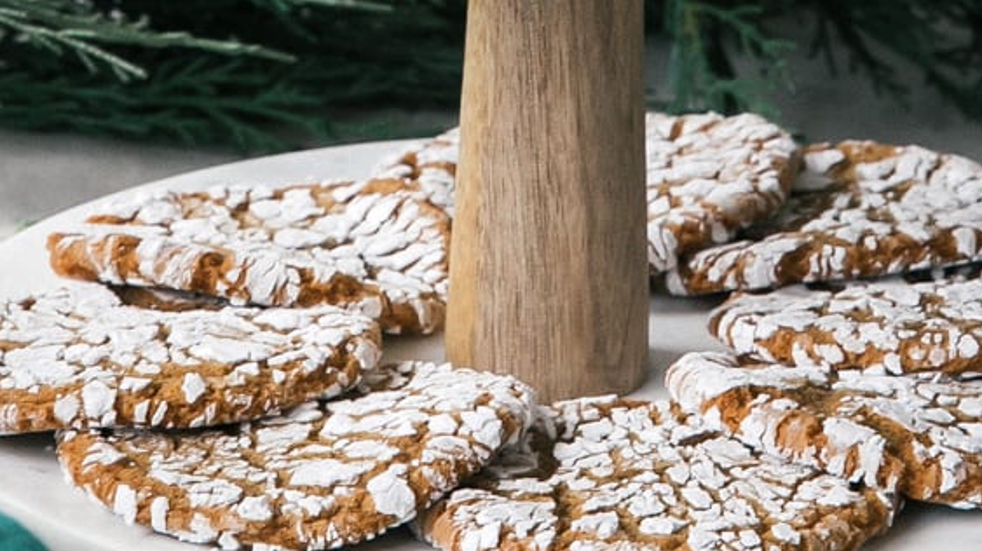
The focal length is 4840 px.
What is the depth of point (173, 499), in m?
1.03
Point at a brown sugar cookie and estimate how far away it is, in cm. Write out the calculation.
Pixel: (304, 464)
Edge pixels: (81, 487), (529, 422)
Span in the image = √((529 − 81)² + (487 − 422)²) = 453 px
Real span ≈ 9.8 cm
Distance = focal length × real span ÷ span in the image = 4840 × 9.8 ÷ 453 = 104.7 cm
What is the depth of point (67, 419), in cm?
106.0
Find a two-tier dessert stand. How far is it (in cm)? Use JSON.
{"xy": [543, 102], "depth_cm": 109.4}
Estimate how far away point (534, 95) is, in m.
1.09
